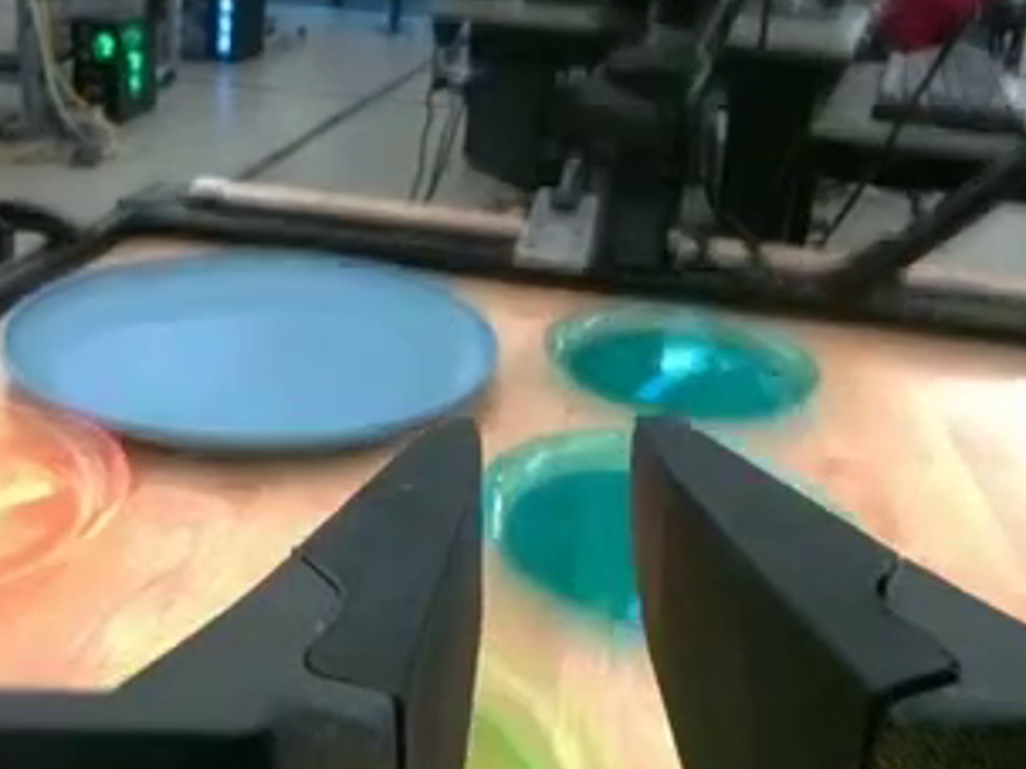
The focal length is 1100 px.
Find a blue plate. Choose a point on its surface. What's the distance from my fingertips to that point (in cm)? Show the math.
Where the fingertips would meet: at (558, 484), depth ≈ 11.0 cm
Blue plate: at (252, 350), depth ≈ 60.3 cm
Forward = object depth − fingertip depth = 60.3 − 11.0 = 49.3 cm
Right of the fingertips ≈ -12.2 cm
Down from the fingertips ≈ 1.3 cm
Total distance = √(forward² + right² + down²) = √(49.3² + (-12.2)² + 1.3²) = 50.8 cm
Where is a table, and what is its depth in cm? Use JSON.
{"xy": [1024, 469], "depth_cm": 56.1}
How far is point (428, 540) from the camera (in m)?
0.08
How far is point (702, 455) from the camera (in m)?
0.10
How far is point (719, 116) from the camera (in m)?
0.77
